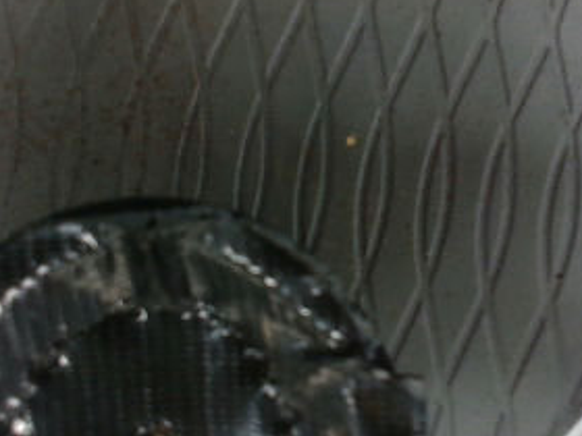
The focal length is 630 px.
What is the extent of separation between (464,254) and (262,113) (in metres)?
0.040

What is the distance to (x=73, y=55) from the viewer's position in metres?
0.105

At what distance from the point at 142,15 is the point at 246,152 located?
2.8 centimetres

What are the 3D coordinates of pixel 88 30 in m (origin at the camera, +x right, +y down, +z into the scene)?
(-0.033, -0.031, 0.105)

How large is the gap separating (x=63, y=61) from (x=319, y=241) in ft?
0.168

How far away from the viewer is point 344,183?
0.104m

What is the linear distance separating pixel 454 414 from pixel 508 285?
23 millimetres

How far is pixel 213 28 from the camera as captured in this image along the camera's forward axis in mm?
104

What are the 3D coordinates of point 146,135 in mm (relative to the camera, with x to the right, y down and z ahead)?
(-24, -14, 105)

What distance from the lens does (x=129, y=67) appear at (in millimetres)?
105

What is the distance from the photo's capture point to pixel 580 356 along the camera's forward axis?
10.4 centimetres

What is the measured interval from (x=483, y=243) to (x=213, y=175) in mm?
46

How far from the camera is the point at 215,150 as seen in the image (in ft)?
0.345

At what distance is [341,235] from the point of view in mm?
105

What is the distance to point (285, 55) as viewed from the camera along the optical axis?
0.342ft

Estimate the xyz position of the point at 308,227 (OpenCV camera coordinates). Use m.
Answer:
(0.003, 0.002, 0.105)

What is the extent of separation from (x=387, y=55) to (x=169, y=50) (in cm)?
3.6

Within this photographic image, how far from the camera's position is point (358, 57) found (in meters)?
0.104
